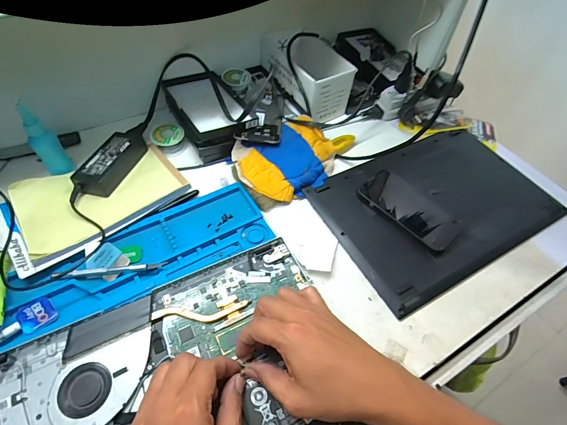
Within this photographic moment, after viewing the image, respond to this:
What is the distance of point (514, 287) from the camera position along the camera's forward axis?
17.64 inches

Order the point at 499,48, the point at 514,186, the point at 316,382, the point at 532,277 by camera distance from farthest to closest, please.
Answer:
the point at 499,48, the point at 514,186, the point at 532,277, the point at 316,382

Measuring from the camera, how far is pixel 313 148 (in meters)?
0.557

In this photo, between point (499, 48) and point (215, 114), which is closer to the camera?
point (215, 114)

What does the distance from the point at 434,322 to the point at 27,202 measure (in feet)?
1.840

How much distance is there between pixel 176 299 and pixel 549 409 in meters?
1.313

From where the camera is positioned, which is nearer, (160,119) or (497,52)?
(160,119)

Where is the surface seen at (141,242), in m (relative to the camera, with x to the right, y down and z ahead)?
(-0.192, 0.041, 0.450)

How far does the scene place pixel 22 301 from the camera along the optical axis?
1.284 ft

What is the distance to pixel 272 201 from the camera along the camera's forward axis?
0.501m

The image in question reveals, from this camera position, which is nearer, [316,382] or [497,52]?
[316,382]

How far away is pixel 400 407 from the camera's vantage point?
268 mm

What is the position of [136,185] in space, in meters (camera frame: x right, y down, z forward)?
(-0.220, -0.040, 0.497)

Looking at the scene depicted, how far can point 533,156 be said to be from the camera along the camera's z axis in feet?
4.497

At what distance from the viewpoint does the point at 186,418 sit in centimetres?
25.7

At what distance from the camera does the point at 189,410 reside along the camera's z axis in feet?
0.857

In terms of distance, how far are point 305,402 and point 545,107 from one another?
141.8 cm

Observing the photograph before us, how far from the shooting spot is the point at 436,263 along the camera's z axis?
456mm

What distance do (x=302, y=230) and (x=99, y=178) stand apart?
0.297 meters

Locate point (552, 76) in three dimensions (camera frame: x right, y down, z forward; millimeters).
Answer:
(928, -469, 1146)

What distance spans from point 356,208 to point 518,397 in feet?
3.708

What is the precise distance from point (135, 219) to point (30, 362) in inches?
7.72

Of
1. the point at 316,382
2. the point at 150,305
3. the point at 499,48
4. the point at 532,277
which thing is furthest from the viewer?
the point at 499,48
